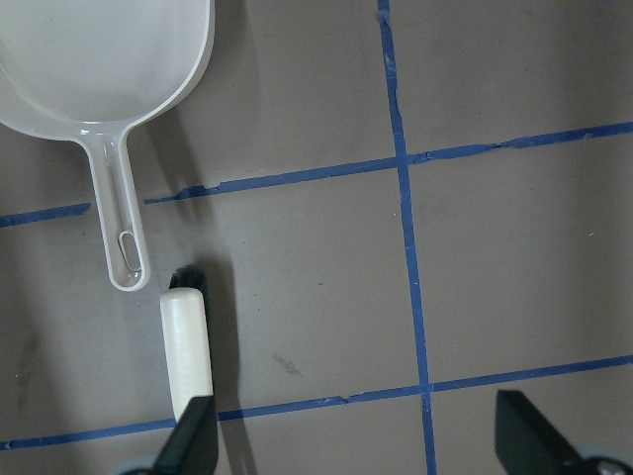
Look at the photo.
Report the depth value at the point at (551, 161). The point at (551, 161) sits about 438 millimeters away.
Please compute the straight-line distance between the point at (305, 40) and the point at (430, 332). Just about 309 millimeters.
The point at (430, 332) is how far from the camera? Approximately 473 millimeters.
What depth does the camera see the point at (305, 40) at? Roughly 415 millimeters from the viewpoint.
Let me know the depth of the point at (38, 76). It's 420 millimeters away.
